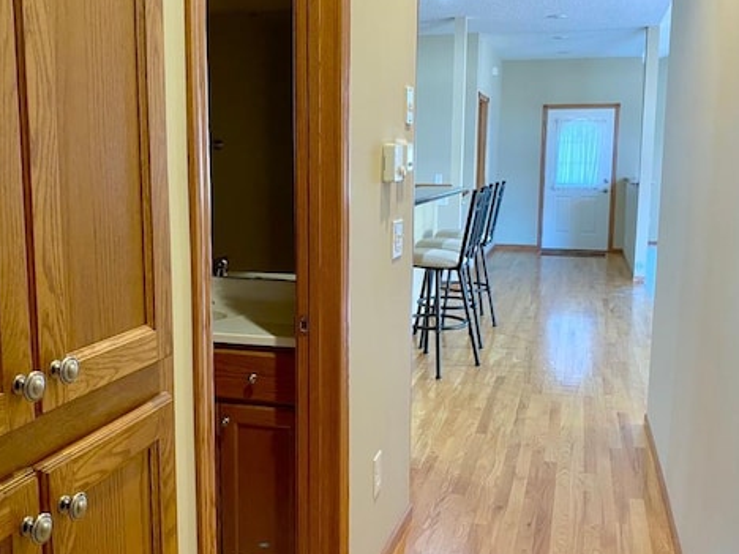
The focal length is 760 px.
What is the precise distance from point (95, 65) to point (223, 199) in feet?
5.10

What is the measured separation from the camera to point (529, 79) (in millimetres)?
10363

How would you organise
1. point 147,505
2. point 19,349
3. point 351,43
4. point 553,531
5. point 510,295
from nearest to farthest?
1. point 19,349
2. point 147,505
3. point 351,43
4. point 553,531
5. point 510,295

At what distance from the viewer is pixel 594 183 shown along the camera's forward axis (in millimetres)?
10274

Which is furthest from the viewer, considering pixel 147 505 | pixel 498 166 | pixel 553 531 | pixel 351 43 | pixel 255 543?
pixel 498 166

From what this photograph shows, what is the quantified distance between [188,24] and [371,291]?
3.59ft

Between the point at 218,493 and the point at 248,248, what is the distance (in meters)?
0.77

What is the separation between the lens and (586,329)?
5814mm

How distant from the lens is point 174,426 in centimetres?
114

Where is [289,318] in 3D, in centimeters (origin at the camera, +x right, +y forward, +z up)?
(-24, 222, -12)

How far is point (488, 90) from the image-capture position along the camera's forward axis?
9391 millimetres

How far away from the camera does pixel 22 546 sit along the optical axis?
0.81m

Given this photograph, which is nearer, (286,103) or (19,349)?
(19,349)

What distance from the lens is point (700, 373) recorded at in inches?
90.4

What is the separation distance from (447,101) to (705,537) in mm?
5868

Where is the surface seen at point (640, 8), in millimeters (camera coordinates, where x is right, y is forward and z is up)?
(2477, 6995, 2457)

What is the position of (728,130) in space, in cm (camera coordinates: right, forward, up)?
(97, 206, 40)

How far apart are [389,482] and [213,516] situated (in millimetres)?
1212

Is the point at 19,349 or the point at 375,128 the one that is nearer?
the point at 19,349

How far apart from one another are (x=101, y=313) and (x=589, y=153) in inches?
396

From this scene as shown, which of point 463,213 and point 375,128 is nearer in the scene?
point 375,128

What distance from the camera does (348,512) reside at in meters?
1.95

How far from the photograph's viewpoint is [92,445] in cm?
92
